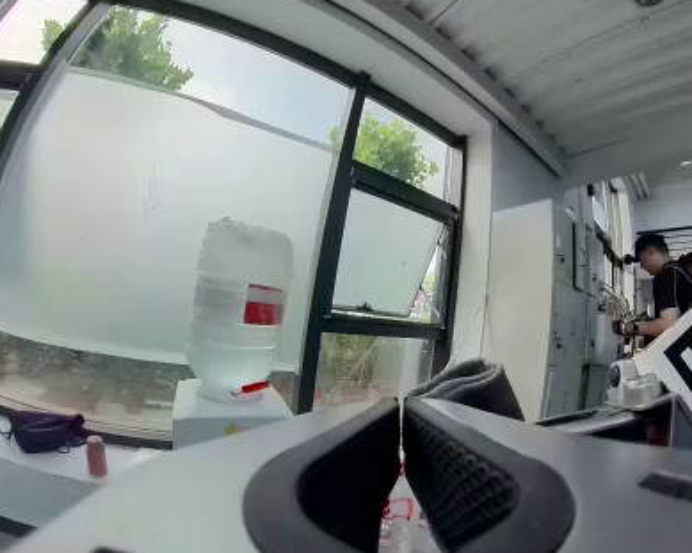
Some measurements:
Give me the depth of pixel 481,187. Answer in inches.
63.4 in.
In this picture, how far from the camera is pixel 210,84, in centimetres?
118.8 cm.
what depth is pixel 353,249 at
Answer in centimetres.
147.3 cm.
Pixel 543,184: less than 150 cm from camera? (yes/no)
No.
